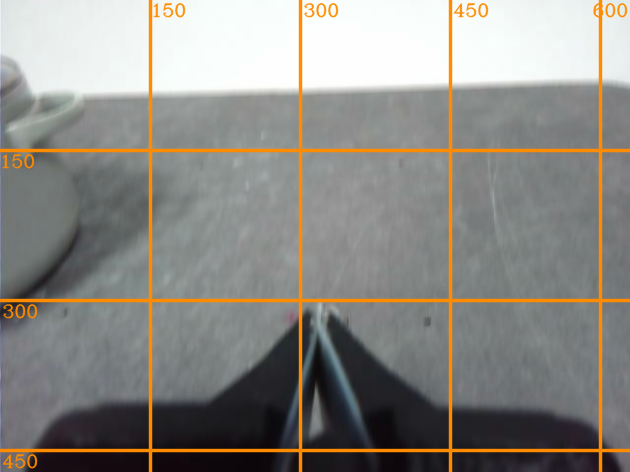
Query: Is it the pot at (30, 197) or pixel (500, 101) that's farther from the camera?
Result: pixel (500, 101)
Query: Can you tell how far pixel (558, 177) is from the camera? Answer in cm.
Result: 44.1 cm
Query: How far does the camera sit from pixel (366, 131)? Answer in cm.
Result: 56.9 cm
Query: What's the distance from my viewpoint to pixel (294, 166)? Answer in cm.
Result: 49.0 cm
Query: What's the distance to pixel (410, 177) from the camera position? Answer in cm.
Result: 45.5 cm
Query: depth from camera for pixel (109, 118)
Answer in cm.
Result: 64.6 cm
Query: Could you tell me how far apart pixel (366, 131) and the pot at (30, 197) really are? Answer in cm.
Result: 38.6 cm
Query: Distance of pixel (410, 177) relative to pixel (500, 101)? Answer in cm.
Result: 28.3 cm
